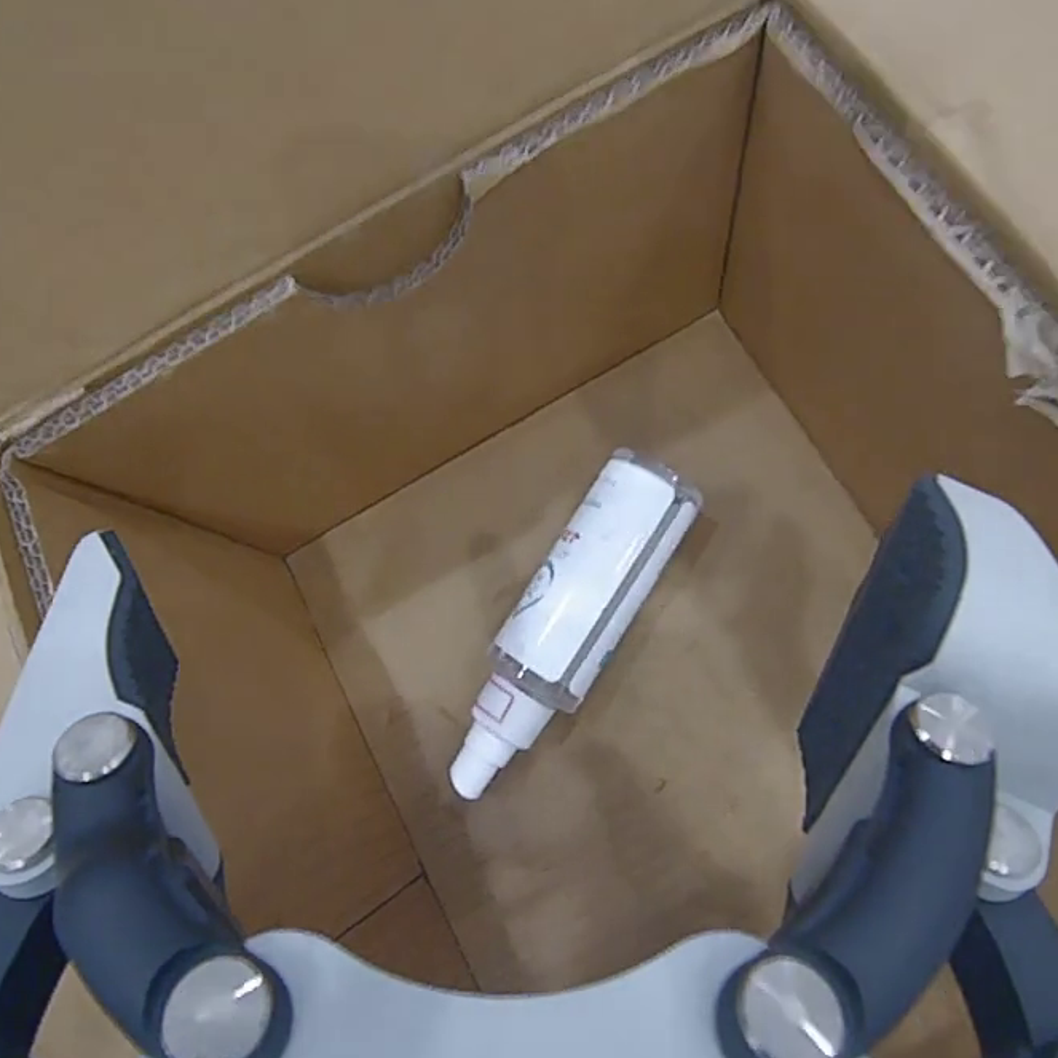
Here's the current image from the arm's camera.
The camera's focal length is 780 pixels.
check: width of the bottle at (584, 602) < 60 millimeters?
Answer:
yes
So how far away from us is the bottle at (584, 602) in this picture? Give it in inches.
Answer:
About 10.6 inches from the camera.
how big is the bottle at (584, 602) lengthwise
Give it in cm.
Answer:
13.5 centimeters end to end.
